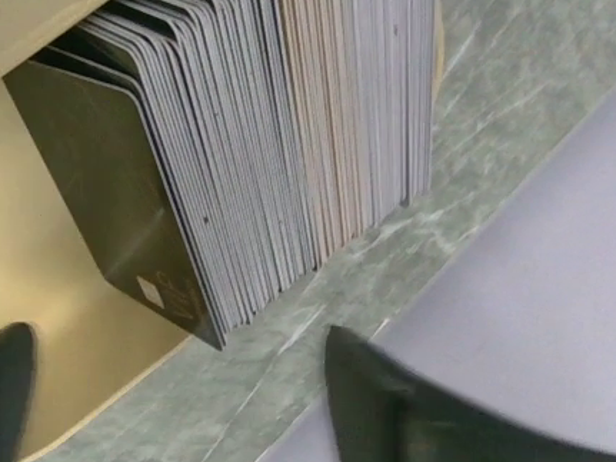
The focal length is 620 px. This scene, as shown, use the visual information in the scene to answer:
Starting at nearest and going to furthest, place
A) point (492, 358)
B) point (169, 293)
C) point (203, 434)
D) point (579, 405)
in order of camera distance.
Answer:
point (169, 293) → point (203, 434) → point (579, 405) → point (492, 358)

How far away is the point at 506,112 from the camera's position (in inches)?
11.96

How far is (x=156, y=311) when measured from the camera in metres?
0.184

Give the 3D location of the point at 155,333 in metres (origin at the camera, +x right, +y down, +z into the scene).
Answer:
(-0.046, 0.031, 0.181)

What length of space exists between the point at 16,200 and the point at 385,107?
0.103 m

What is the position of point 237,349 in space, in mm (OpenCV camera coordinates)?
(-32, 53, 275)

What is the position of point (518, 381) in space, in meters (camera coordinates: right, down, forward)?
(0.112, 0.082, 0.358)

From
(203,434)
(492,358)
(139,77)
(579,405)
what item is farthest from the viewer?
(492,358)

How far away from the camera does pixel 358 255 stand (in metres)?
0.293

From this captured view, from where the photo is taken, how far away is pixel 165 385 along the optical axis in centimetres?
25.6

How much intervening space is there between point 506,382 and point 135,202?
27.9cm

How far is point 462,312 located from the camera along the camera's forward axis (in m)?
0.388

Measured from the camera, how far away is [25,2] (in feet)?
0.392

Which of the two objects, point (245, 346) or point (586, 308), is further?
point (586, 308)

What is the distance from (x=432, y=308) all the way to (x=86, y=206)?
0.867ft

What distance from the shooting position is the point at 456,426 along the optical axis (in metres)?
0.085

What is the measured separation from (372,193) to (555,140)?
208mm

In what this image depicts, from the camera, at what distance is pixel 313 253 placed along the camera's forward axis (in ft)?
0.560

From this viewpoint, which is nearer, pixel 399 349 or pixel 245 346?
pixel 245 346

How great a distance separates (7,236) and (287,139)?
0.089 meters

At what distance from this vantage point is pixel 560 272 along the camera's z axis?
1.236 ft

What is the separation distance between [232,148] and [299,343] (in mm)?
184
